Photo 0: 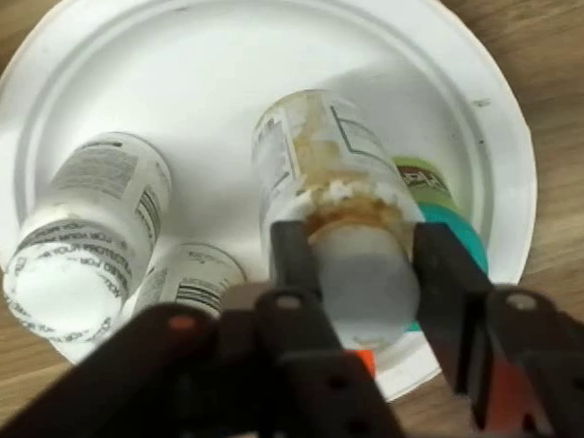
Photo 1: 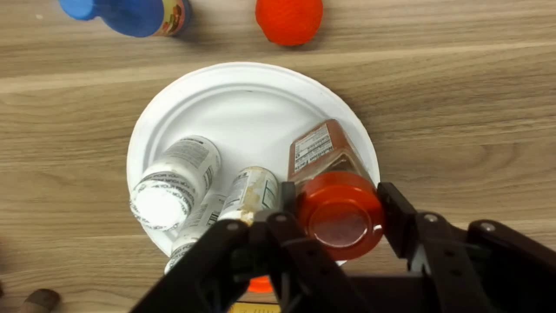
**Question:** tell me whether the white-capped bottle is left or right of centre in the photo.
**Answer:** left

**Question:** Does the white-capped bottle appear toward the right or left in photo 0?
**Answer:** left

